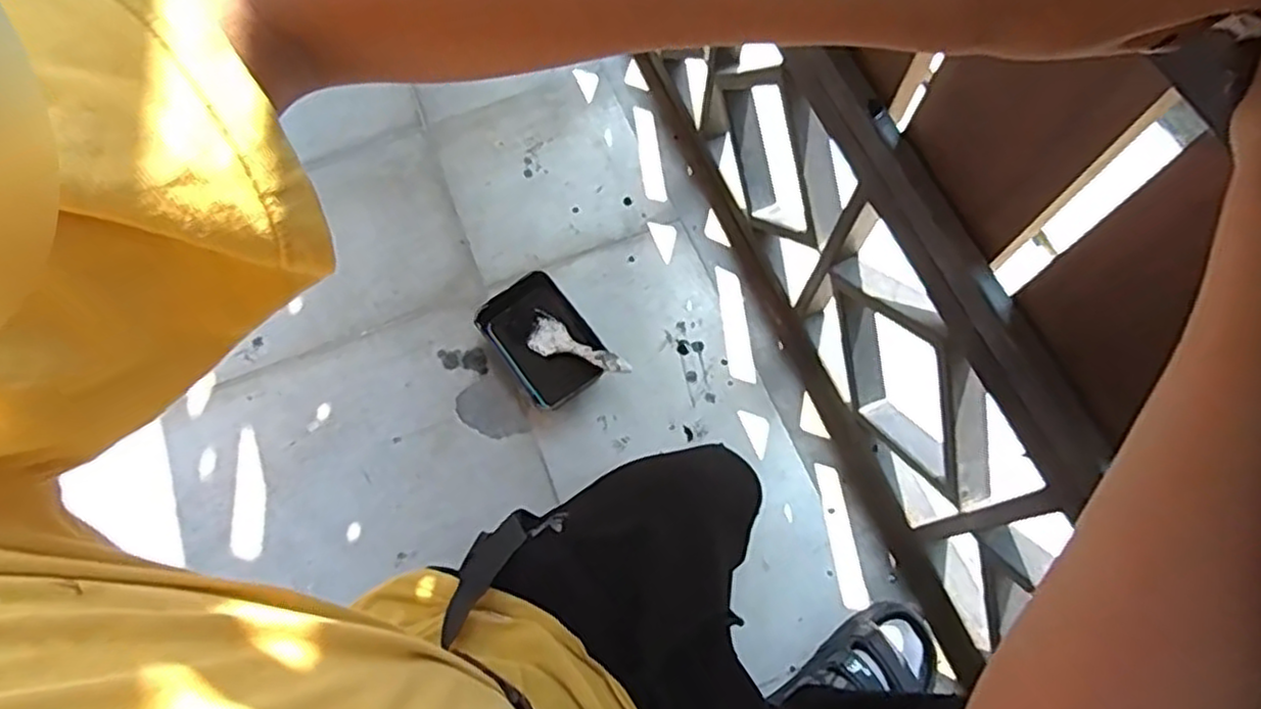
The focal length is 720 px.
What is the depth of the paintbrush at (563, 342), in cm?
91.6
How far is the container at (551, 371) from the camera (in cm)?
92.9
